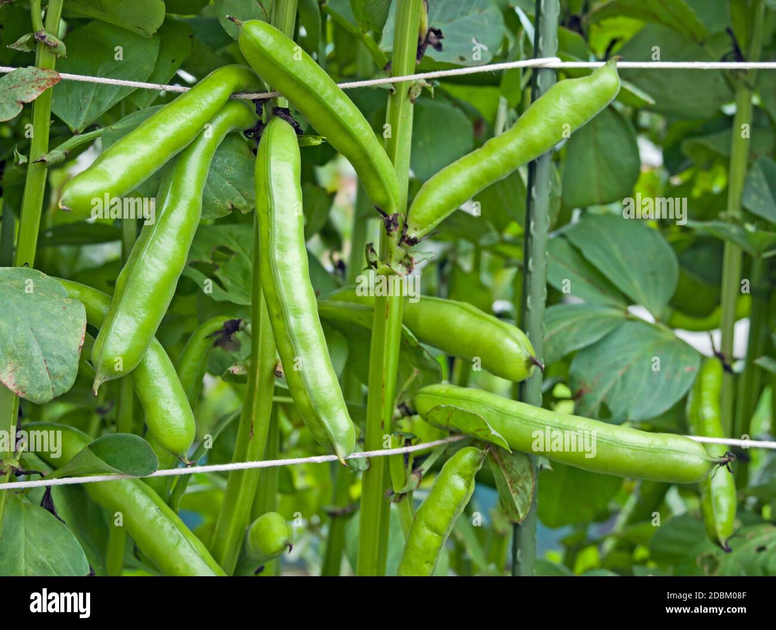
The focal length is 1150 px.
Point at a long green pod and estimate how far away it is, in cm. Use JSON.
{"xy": [295, 292], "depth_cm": 53.5}
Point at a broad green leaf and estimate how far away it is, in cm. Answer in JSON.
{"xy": [633, 372], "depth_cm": 69.8}
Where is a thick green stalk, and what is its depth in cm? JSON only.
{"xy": [248, 427], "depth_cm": 59.5}
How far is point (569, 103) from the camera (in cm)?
58.5
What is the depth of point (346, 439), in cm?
54.0
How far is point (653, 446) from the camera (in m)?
0.573
